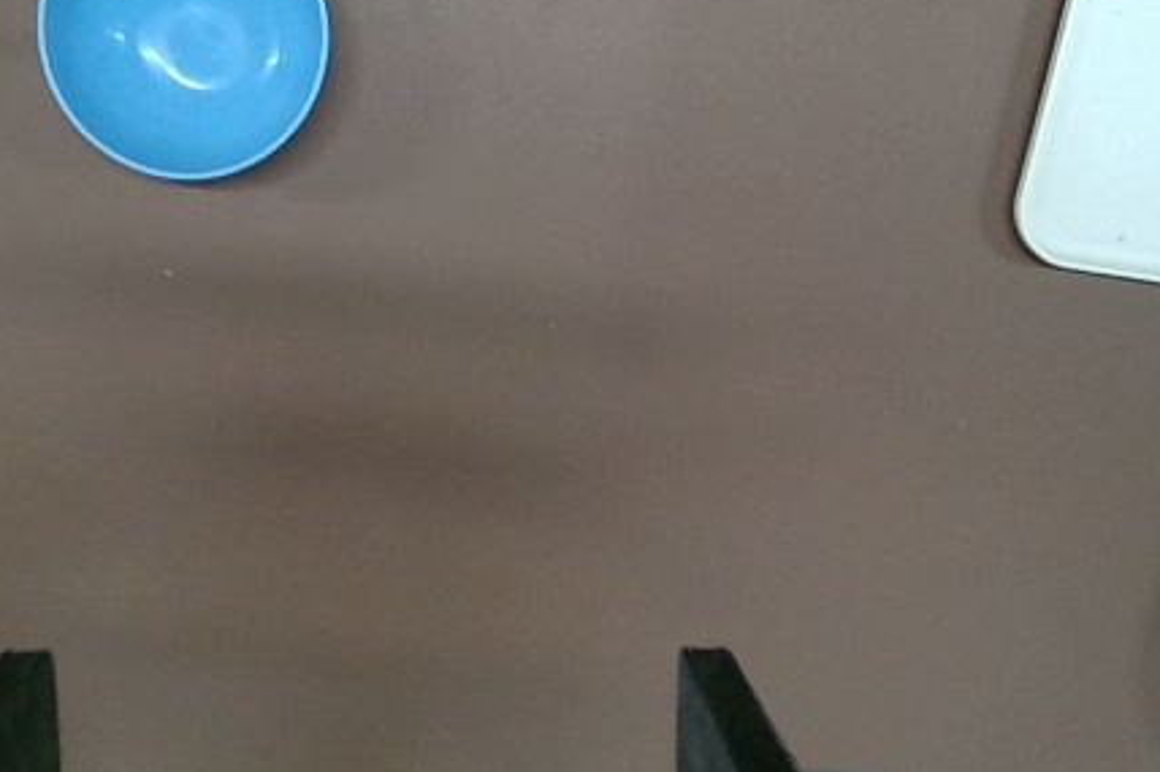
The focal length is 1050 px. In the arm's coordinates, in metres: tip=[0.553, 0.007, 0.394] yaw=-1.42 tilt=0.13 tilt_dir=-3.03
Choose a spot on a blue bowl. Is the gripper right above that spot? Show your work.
Blue bowl: pixel (185, 33)
Spot straight below the gripper: (420, 227)
Offset right in the picture ≈ -0.115 m
Offset up in the picture ≈ 0.102 m
Picture right, in the arm's axes = (cos(yaw), sin(yaw)) = (cos(-1.42), sin(-1.42)) = (0.150, -0.989)
Picture up, in the arm's axes = (-sin(yaw), cos(yaw)) = (0.989, 0.150)
Move = offset right × picture right + offset up × picture up = -0.115 × (0.150, -0.989) + 0.102 × (0.989, 0.150) = (0.084, 0.129) m
Target = tip + move = (0.553, 0.007) + (0.084, 0.129) = (0.637, 0.136) m
Length of the move = √(0.084² + 0.129²) = 0.154 m
Lined up (within 0.02 m)? 0.154 ≥ 0.02, so no
